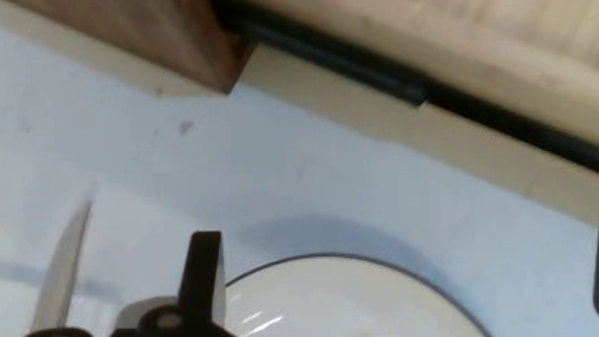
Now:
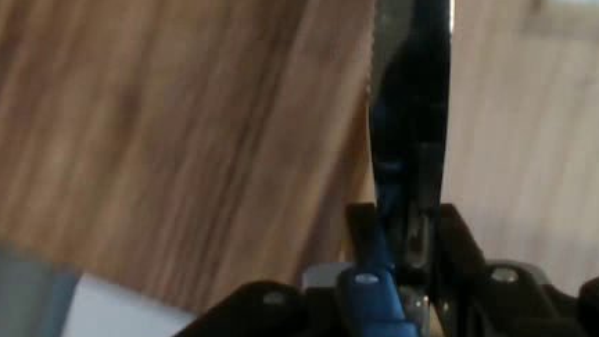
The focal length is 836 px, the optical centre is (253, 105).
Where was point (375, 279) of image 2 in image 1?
on the gripper
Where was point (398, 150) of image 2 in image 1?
moved
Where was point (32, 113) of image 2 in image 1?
out of view
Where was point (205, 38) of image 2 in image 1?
out of view
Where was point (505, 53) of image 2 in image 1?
out of view
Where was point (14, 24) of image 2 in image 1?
out of view
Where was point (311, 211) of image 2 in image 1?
out of view
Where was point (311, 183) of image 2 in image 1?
out of view
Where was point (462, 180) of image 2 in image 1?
out of view
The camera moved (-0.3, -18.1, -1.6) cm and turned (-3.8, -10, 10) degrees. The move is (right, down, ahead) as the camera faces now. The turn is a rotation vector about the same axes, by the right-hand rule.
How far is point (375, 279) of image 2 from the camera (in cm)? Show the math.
Same point in image 1: it moves with the camera, so can't triangulate
Depth by eye ~ 13.6 cm
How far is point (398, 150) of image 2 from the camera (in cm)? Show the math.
Same point in image 1: it moved, so can't triangulate
Depth by eye ~ 15.7 cm
